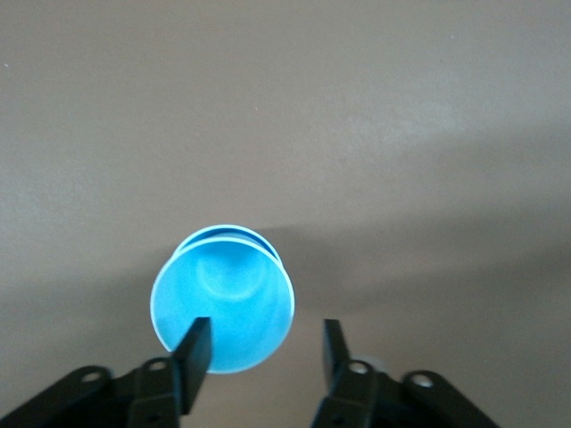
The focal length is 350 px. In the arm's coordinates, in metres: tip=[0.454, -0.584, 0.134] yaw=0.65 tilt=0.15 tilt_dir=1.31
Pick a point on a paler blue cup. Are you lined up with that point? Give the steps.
Paler blue cup: pixel (225, 275)
Spot straight below the gripper: (260, 303)
Error right in the image: about -0.027 m
Error up in the image: about 0.017 m
Image right, in the arm's axes = (cos(yaw), sin(yaw)) = (cos(0.65), sin(0.65)) = (0.796, 0.605)
Image up, in the arm's axes = (-sin(yaw), cos(yaw)) = (-0.605, 0.796)
Move = error right * image right + error up * image up = -0.027 * (0.796, 0.605) + 0.017 * (-0.605, 0.796) = (-0.032, -0.003) m
New position = tip + move = (0.454, -0.584) + (-0.032, -0.003) = (0.422, -0.587) m
Length of the move = sqrt((-0.032)^2 + (-0.003)^2) = 0.032 m
Lined up (within 0.02 m)? 0.032 >= 0.02, so no
